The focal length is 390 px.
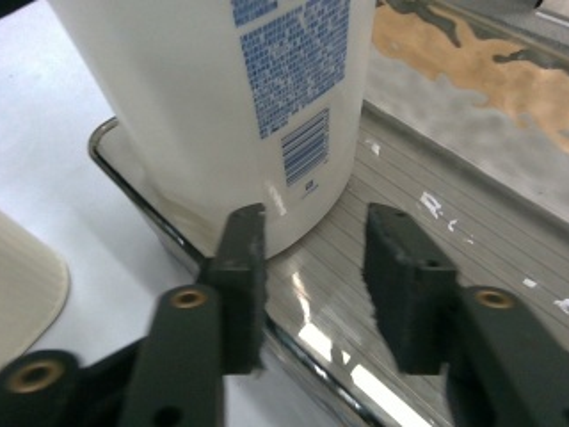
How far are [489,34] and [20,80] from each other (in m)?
0.295

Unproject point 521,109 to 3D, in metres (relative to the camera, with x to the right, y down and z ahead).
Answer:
(0.107, -0.047, 0.173)

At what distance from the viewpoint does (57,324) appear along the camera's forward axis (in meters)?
0.182

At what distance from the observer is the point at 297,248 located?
194mm

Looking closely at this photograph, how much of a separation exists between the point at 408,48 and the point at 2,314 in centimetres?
22.3

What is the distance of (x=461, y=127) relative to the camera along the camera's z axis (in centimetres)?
20.5

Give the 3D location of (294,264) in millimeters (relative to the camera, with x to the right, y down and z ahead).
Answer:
(5, 25, 190)

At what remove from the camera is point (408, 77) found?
211 millimetres

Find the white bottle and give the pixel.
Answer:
(208, 98)

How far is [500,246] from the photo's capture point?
0.625ft

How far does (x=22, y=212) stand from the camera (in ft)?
0.703

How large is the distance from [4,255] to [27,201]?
0.082m

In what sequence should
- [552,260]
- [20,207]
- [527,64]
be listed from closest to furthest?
1. [527,64]
2. [552,260]
3. [20,207]

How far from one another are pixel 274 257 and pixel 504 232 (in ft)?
0.380

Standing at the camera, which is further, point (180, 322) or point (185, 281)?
point (185, 281)

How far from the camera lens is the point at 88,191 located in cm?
21.9

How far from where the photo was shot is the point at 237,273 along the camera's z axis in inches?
2.96

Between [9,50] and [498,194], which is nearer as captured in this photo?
[498,194]
